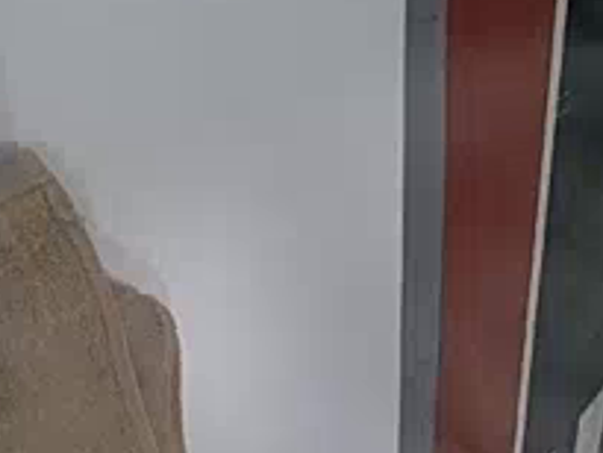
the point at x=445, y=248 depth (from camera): 7.7 ft
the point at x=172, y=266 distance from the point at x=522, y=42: 8.0 ft
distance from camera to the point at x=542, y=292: 10.7 ft
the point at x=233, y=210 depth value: 1.2 ft
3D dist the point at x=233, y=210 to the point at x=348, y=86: 0.4 ft
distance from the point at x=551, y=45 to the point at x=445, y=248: 3.3 ft
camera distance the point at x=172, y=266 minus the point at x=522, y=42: -7.1 ft
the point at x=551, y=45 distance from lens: 8.9 ft
